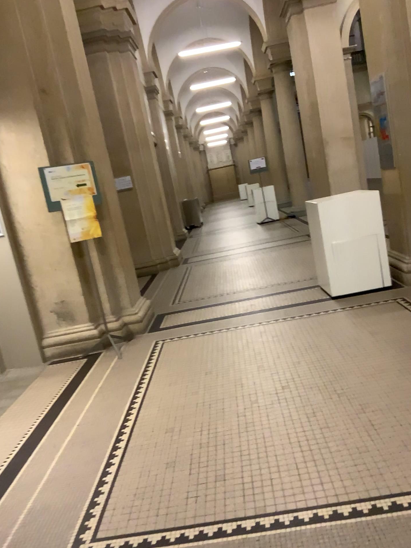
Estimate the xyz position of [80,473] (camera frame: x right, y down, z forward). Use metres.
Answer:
(-0.68, 1.08, 2.52)

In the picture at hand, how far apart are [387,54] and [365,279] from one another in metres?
2.19

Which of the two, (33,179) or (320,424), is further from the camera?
(33,179)

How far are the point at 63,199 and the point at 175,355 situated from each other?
177cm

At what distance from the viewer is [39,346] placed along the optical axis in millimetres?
4568

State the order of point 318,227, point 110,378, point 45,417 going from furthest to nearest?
point 318,227 > point 110,378 > point 45,417

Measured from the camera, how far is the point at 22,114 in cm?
431

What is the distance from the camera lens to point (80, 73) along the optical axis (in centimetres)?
453

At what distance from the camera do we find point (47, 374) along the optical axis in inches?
166

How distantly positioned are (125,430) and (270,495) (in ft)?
3.73

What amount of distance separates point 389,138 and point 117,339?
11.2 feet

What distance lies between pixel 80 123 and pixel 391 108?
304cm

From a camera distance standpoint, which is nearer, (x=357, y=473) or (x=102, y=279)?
(x=357, y=473)

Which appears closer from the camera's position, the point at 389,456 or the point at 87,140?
the point at 389,456

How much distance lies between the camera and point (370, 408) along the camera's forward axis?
2.57 metres

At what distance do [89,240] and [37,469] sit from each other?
8.15 feet

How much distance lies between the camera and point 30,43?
4.27m

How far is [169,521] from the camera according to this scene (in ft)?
6.64

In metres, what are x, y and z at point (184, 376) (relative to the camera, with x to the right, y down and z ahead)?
(-0.16, 0.78, 3.52)

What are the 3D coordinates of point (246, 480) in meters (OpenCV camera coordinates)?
(0.20, 0.97, 2.19)

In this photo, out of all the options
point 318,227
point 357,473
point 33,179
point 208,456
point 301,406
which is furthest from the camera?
point 318,227

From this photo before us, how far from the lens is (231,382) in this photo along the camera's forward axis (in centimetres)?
325

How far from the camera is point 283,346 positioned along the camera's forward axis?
3735 millimetres
